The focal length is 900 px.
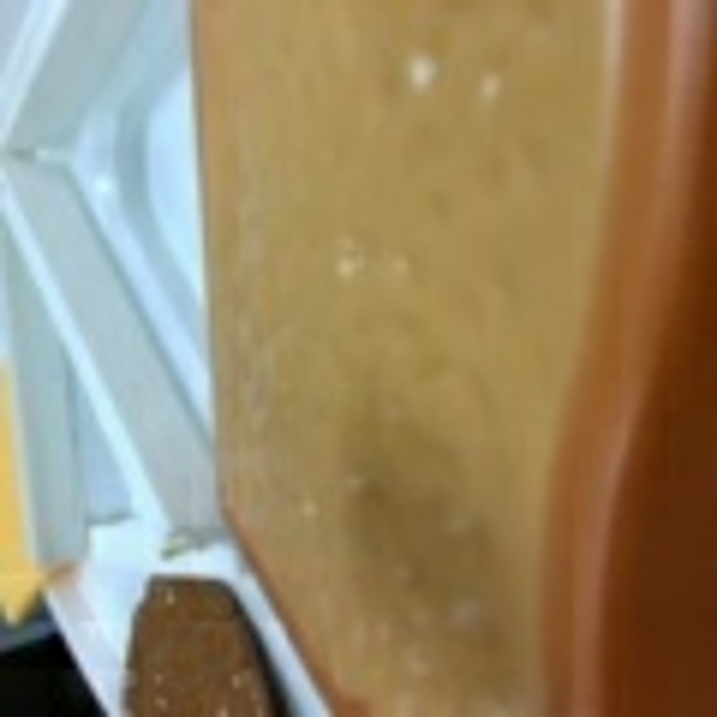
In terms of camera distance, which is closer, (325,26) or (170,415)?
(325,26)

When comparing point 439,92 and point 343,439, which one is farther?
point 343,439

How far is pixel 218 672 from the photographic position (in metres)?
0.160

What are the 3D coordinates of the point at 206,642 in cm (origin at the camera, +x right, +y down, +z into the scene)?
(-3.3, 4.6, 16.4)

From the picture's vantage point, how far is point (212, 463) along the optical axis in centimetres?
13.1

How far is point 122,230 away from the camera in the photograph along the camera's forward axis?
0.504 feet

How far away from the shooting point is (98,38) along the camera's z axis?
0.129m

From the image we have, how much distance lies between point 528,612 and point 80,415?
6.08 inches

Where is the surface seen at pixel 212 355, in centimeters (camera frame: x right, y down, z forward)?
(-2.3, -0.4, 11.6)

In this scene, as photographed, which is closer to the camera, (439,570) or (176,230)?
(439,570)

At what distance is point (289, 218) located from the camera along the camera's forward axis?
0.258 ft

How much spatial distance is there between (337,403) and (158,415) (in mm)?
66

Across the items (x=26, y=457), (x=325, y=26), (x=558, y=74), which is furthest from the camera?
(x=26, y=457)

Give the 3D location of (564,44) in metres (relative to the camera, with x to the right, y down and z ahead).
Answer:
(0.009, -0.017, 0.044)

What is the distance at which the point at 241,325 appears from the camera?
0.099m

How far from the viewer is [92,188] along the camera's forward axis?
0.515 feet

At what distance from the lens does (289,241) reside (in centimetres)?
8.0

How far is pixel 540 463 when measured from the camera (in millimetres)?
51

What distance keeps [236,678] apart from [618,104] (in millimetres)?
133

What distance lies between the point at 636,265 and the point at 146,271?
0.392 feet

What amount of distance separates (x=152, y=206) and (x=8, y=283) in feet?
0.125

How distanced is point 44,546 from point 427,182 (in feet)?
0.546

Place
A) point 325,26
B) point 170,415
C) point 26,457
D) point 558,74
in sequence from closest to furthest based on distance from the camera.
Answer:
point 558,74 < point 325,26 < point 170,415 < point 26,457
